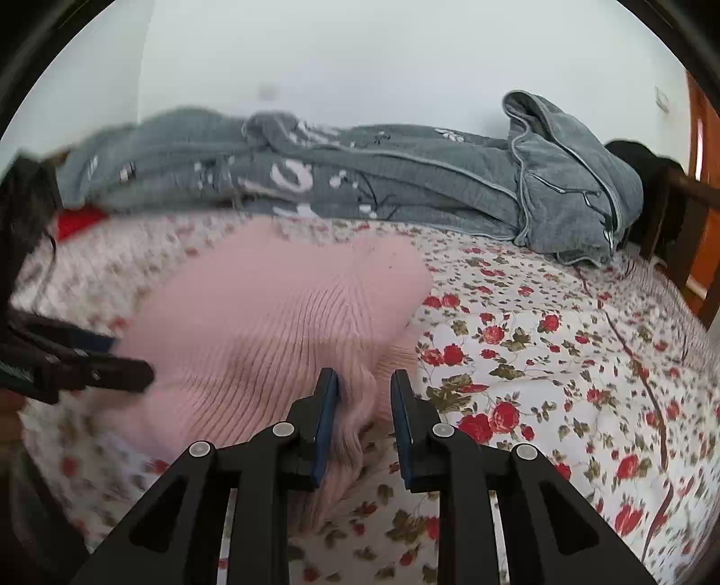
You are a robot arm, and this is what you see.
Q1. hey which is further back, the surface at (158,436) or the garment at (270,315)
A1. the garment at (270,315)

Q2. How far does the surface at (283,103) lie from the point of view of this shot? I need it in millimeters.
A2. 691 millimetres

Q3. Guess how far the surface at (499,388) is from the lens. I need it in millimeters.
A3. 158 millimetres

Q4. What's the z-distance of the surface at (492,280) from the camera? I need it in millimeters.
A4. 343 millimetres

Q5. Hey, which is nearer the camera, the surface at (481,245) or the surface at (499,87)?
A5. the surface at (481,245)

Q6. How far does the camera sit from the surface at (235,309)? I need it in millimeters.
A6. 162 millimetres

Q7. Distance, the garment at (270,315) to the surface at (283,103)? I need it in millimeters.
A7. 875 millimetres

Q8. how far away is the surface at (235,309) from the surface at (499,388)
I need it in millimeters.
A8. 175 millimetres

